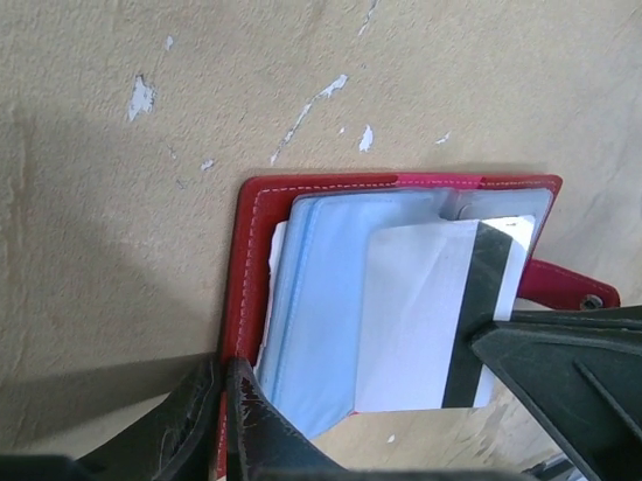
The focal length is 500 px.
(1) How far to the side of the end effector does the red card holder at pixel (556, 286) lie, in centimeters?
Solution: 14.9 centimetres to the right
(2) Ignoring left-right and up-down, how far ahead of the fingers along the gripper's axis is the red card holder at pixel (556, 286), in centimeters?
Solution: 7.2 centimetres
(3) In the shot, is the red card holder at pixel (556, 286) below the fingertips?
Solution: no
